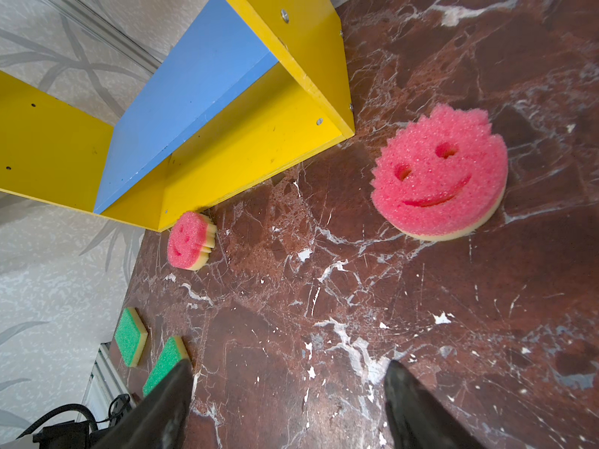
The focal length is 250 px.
Prompt: Is it pixel x=42, y=121 or the pink smiley sponge at x=440, y=175 that's closer to the camera?
1) the pink smiley sponge at x=440, y=175
2) pixel x=42, y=121
Response: 1

Prompt: please estimate depth for pixel x=534, y=409
1) 334 millimeters
2) 177 millimeters
Response: 2

Prompt: Report the depth value at pixel x=214, y=304.
1) 618 millimeters
2) 1432 millimeters
3) 941 millimeters
4) 406 millimeters
Response: 4

Prompt: Along the viewing direction, how far away is pixel x=488, y=342?
1) 349 millimeters
2) 199 millimeters
Response: 2

